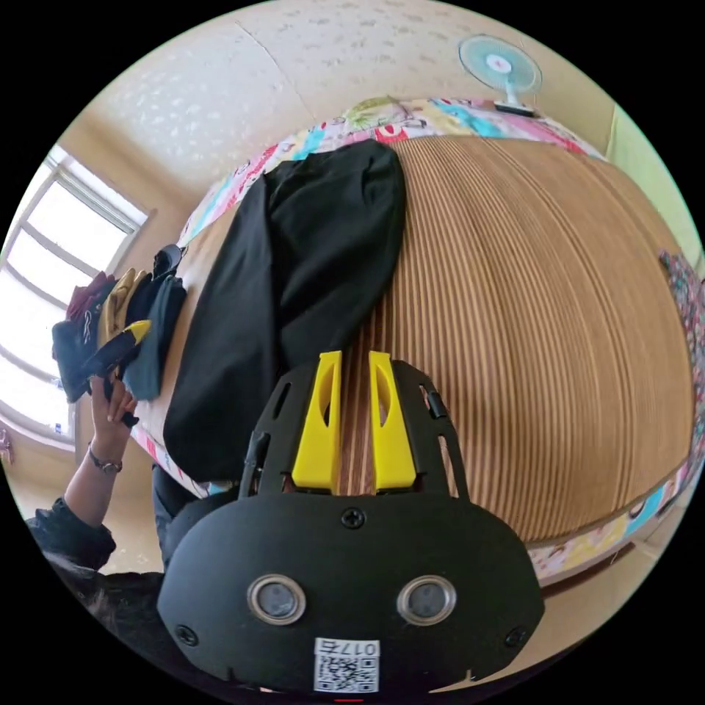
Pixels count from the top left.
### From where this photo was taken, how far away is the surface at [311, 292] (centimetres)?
27.4 centimetres

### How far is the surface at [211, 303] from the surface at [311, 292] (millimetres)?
259 millimetres

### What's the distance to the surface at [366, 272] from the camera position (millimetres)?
256 millimetres

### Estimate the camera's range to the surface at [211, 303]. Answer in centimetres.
36.6 centimetres

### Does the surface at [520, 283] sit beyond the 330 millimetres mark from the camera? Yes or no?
no

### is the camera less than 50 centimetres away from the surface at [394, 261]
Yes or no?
yes

